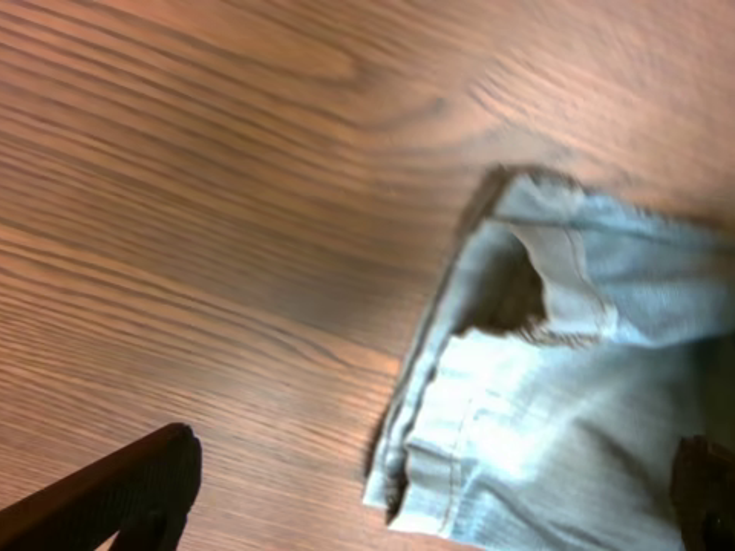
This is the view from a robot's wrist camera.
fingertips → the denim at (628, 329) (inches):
7.3
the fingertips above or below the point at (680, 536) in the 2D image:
above
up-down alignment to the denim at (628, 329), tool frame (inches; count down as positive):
2.5
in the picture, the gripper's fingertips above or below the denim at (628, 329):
below
